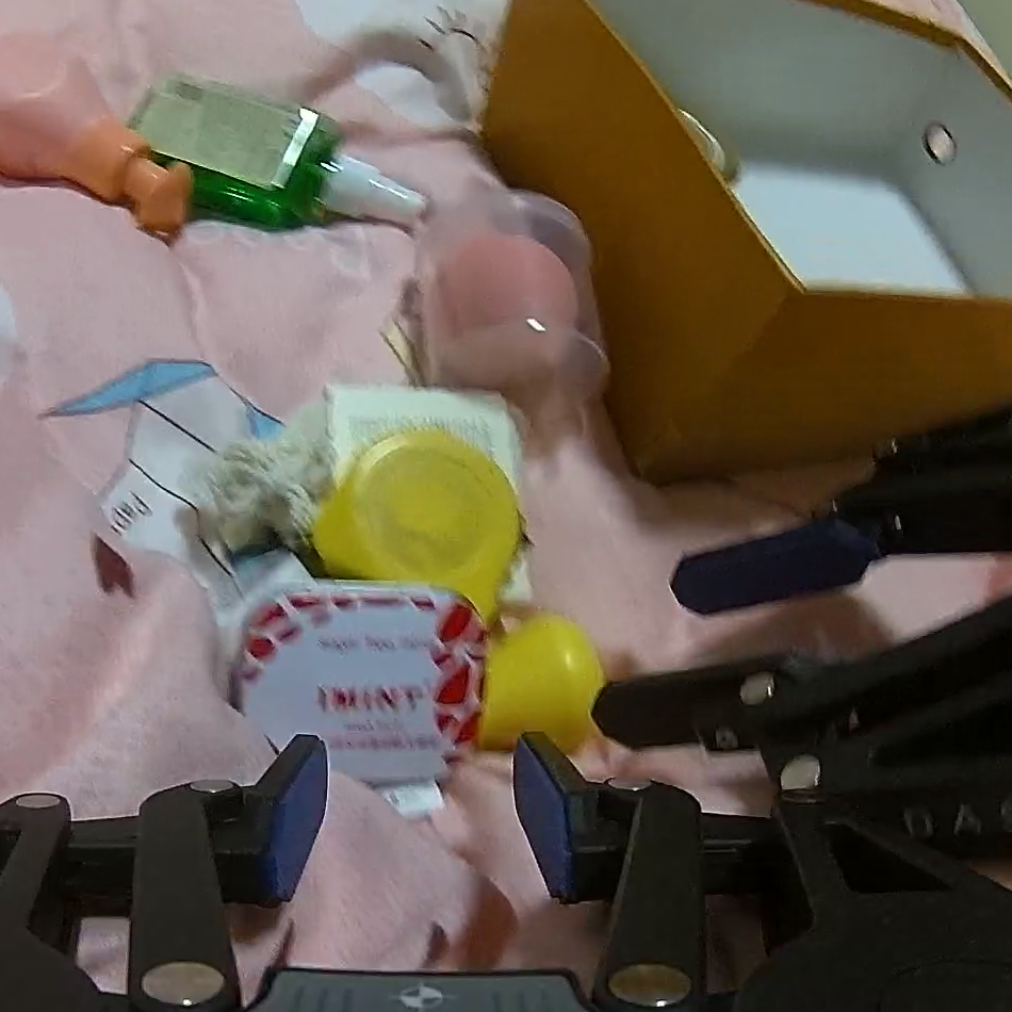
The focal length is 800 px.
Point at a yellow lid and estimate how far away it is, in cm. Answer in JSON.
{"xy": [424, 508], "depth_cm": 21.3}
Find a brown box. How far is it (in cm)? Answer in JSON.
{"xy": [903, 262], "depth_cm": 38.1}
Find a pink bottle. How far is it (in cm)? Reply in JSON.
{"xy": [33, 114], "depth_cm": 22.2}
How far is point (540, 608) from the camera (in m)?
0.248
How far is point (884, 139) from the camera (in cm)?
40.6
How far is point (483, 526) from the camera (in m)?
0.217
